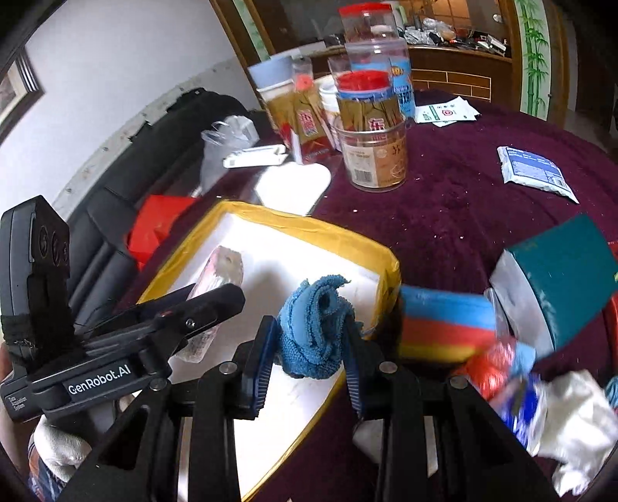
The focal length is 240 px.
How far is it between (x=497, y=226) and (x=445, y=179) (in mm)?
89

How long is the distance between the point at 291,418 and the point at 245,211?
8.46 inches

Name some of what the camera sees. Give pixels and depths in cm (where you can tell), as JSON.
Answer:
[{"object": "maroon tablecloth", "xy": [444, 216], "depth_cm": 21.5}, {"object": "bunched blue cloth", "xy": [317, 332], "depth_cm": 10.3}, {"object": "white heart-shaped lid", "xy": [294, 185], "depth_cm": 31.3}, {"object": "white cloth", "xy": [576, 425]}, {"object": "blue packet", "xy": [533, 170]}, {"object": "teal box", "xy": [560, 282]}]

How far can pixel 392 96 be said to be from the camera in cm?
18.4

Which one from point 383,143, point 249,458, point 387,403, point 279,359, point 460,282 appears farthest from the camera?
point 383,143

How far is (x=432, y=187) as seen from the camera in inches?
9.61

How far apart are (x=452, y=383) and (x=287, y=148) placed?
382 millimetres

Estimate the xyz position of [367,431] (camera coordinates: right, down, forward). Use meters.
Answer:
(0.037, 0.107, 0.118)

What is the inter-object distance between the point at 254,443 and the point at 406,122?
0.463 meters

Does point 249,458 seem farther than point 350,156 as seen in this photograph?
No

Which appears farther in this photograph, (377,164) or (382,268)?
(377,164)

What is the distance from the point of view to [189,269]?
0.860ft

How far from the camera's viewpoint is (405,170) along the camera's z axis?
0.812 ft

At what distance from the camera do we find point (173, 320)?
0.321ft

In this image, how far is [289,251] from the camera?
0.764 ft

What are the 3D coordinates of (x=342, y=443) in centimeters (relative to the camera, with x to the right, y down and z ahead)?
(2.5, 13.2, 13.3)

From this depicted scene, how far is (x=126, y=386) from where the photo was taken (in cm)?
6.4

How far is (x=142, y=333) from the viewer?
0.285ft
